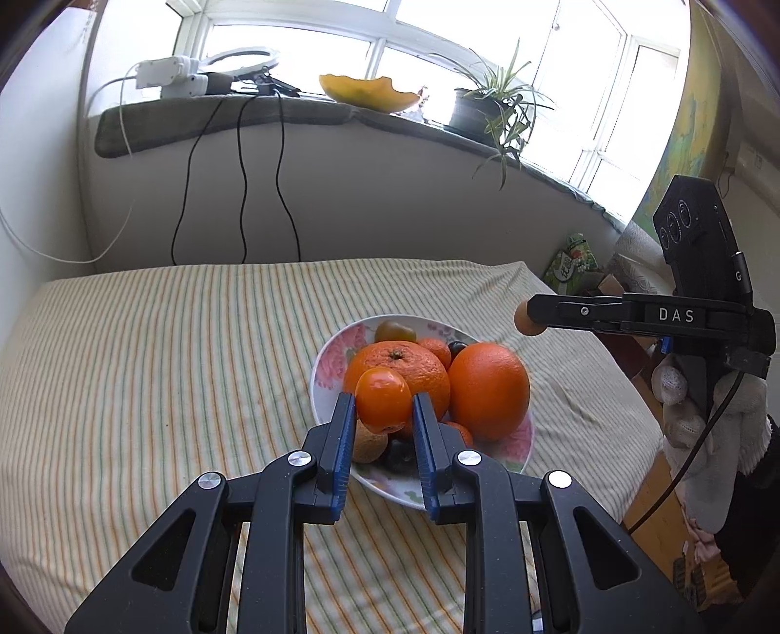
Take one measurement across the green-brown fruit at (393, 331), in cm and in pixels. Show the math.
Physical span ≈ 3.2 cm
Opposite edges: (375, 331), (414, 331)
Apparent span = 414 − 375 = 39 px
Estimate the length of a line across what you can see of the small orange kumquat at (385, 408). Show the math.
Physical span ≈ 2.8 cm
Opposite edges: (378, 366), (390, 433)
Apparent span = √((390 − 378)² + (433 − 366)²) = 68 px
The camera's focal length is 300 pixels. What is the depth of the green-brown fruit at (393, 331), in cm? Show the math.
Distance = focal length × physical span / apparent span = 300 × 3.2 / 39 = 24.6 cm
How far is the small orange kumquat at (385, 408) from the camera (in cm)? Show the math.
Distance = focal length × physical span / apparent span = 300 × 2.8 / 68 = 12.4 cm
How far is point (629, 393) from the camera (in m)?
0.33
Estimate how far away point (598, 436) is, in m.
0.26
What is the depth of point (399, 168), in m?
0.48
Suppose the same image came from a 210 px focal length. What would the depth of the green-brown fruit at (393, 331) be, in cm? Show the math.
Distance = focal length × physical span / apparent span = 210 × 3.2 / 39 = 17.2 cm
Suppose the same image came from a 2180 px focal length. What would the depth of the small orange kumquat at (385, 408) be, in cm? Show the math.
Distance = focal length × physical span / apparent span = 2180 × 2.8 / 68 = 89.8 cm
